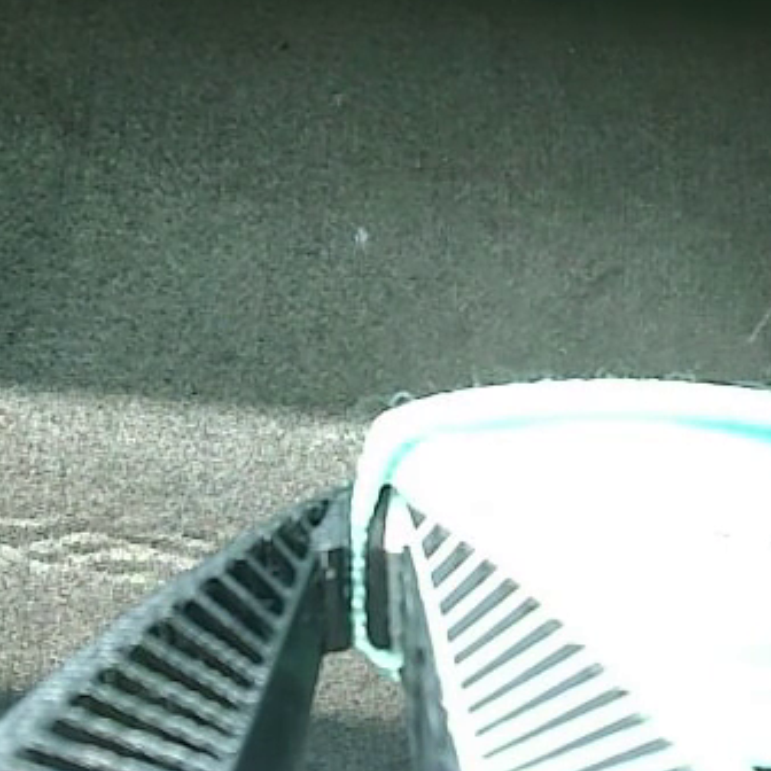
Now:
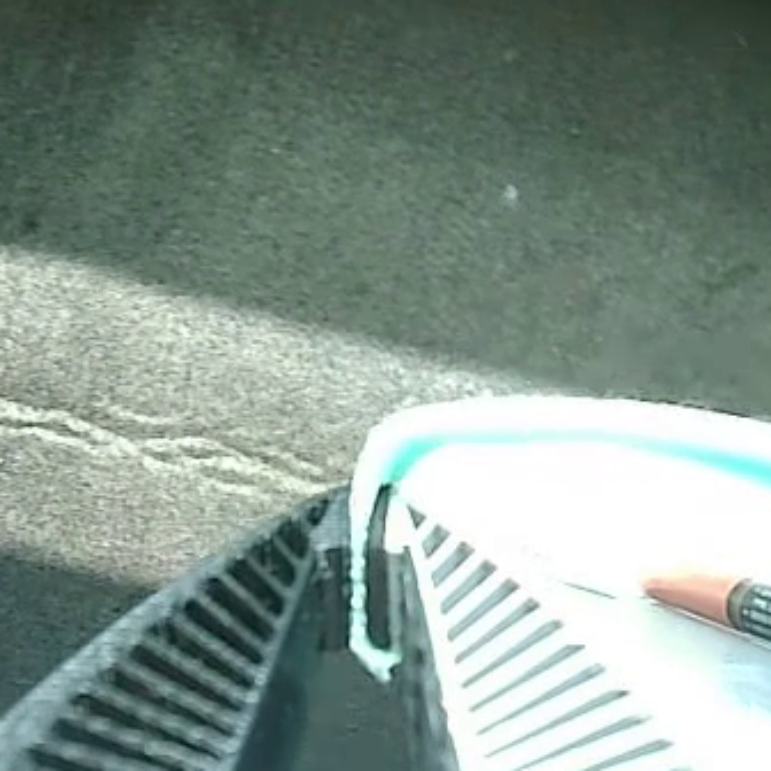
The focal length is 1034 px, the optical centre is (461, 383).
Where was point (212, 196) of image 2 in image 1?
[61, 287]
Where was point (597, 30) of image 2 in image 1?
[423, 62]
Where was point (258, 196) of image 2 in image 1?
[108, 280]
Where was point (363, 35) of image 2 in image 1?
[189, 103]
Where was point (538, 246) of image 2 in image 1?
[399, 284]
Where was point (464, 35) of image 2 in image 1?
[290, 87]
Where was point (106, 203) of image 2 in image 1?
out of view
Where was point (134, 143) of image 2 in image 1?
out of view
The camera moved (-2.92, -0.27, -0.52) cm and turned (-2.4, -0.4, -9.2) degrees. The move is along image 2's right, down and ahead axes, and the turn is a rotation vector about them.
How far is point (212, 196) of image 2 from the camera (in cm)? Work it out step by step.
In image 1: (61, 287)
Lens distortion: small
Corrected for the turn = (61, 287) rotated by (2.4, 0.4, 9.2) degrees = (91, 181)
Shift in x = 91 - 212 = -121 px
Pixels from centre = 91 - 461 = -370 px
Depth = (focal length × move right - pixels from centre × move ahead) / shift = (1034 × (-2.92) - (-370) × (-0.52)) / (-121) = (-3019.28 - 192.4) / (-121) = -3211.68 / (-121) = 26.5 cm
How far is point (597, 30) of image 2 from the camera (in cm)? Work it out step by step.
In image 1: (423, 62)
Lens distortion: small
Corrected for the turn = (423, 62) rotated by (2.4, 0.4, 9.2) degrees = (486, 13)
Shift in x = 486 - 597 = -111 px
Pixels from centre = 486 - 461 = 25 px
Depth = (focal length × move right - pixels from centre × move ahead) / shift = (1034 × (-2.92) - 25 × (-0.52)) / (-111) = (-3019.28 - (-13)) / (-111) = -3006.28 / (-111) = 27.1 cm
